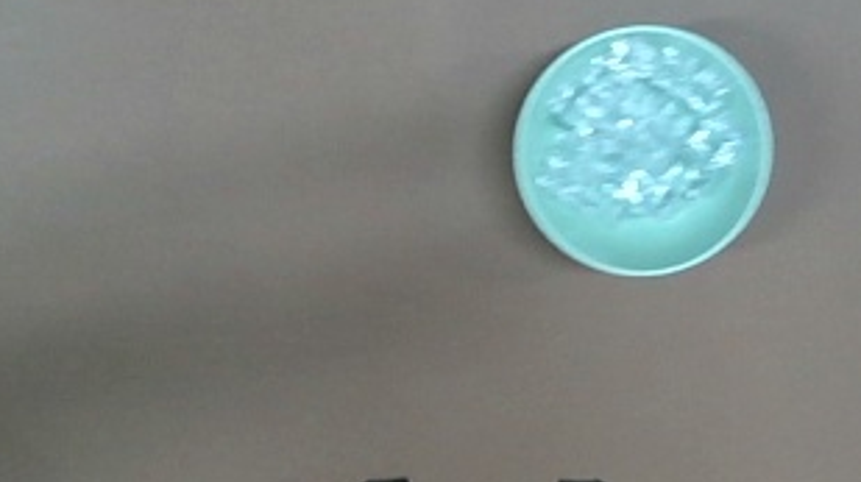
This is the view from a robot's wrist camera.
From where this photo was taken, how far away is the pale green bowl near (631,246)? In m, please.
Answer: 0.595 meters
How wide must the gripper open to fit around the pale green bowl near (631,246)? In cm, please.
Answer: 13.7 centimeters
